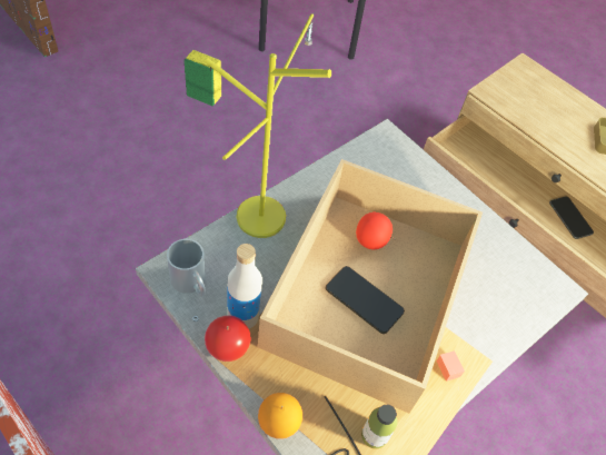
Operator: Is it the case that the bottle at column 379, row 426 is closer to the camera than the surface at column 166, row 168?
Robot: Yes
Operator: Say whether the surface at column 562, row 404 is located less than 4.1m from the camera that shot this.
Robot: Yes
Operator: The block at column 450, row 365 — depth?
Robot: 1.25m
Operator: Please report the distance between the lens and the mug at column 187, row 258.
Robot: 1.33m
